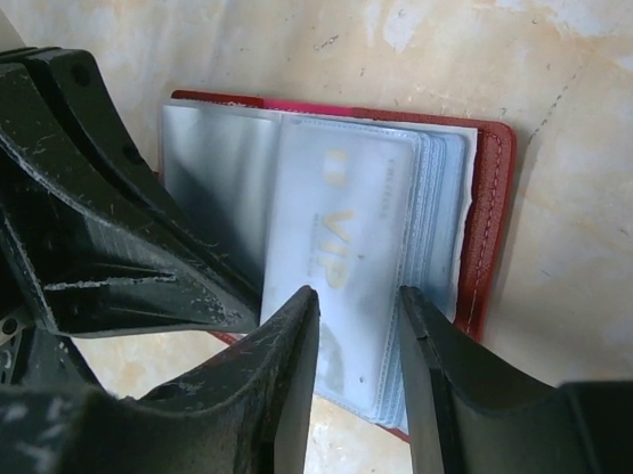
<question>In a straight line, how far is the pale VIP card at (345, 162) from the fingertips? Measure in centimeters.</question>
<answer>About 4 centimeters</answer>
